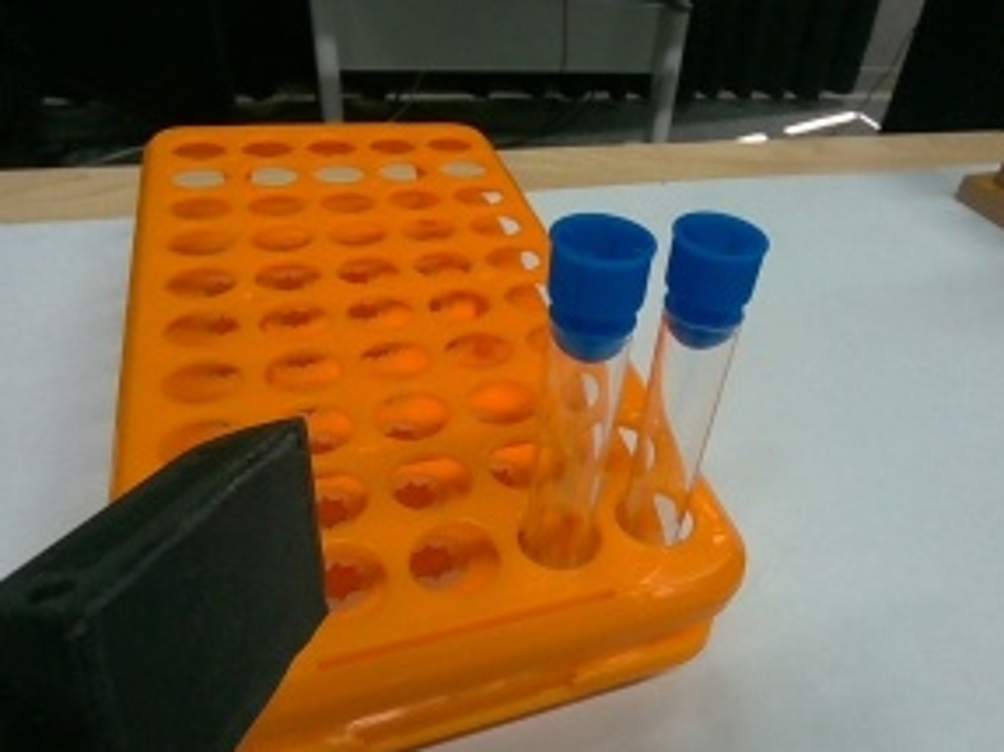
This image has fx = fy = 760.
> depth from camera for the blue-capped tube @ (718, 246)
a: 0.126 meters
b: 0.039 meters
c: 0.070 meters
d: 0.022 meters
a
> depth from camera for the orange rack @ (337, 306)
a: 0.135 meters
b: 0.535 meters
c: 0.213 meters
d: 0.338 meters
c
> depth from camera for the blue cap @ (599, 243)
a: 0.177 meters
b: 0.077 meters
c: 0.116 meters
c
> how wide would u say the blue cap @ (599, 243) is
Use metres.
0.015 meters
